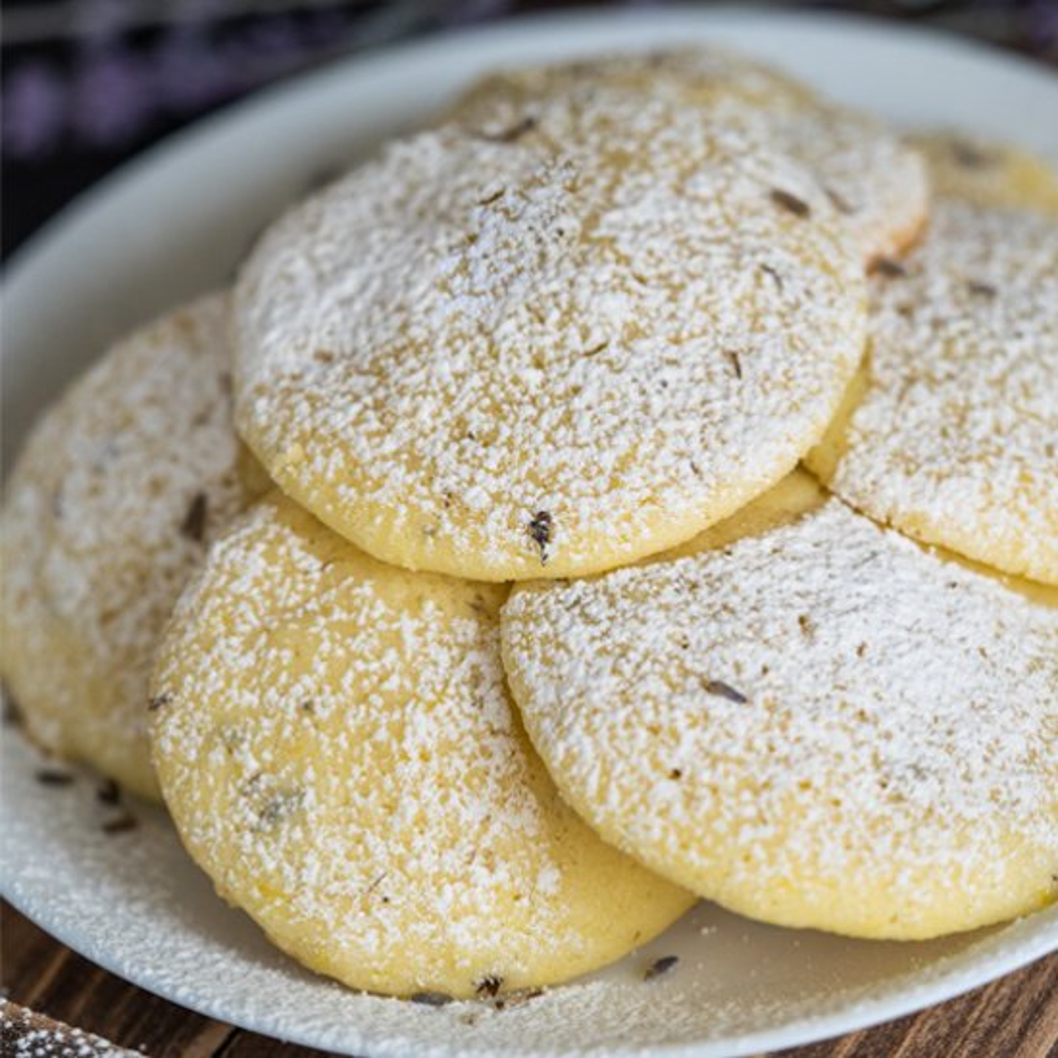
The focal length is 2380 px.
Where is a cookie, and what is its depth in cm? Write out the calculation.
Position in the image: (547, 339)
Opposite edges: (241, 403), (858, 281)
Apparent size = sqrt((858 - 241)^2 + (403 - 281)^2) = 629 px
Physical size: about 6.8 cm
Depth = focal length * physical size / apparent size = 2380 * 6.8 / 629 = 25.7 cm
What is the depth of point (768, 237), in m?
0.264
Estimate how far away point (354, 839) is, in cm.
24.6
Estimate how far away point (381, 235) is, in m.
0.275
